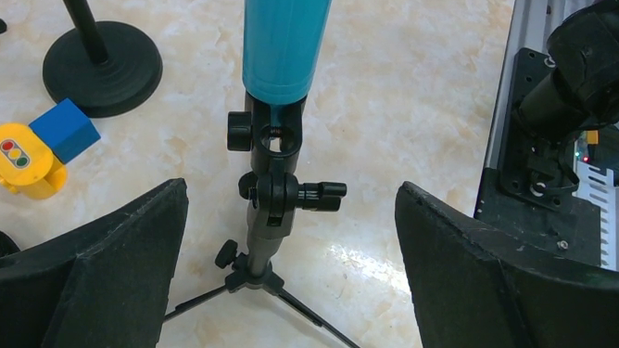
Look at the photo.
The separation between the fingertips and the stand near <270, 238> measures 0.041 metres.
